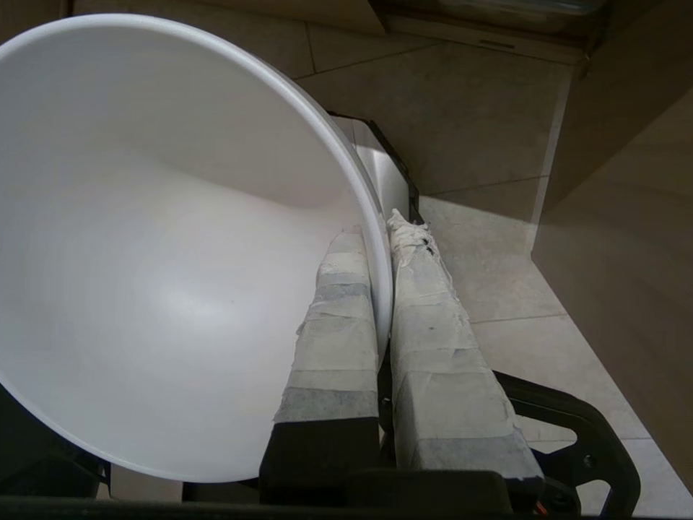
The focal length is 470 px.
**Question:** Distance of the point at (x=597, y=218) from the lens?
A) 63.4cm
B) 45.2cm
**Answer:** A

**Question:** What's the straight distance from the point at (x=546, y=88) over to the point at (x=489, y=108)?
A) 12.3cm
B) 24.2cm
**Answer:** A

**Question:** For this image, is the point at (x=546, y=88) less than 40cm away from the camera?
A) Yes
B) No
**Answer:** B

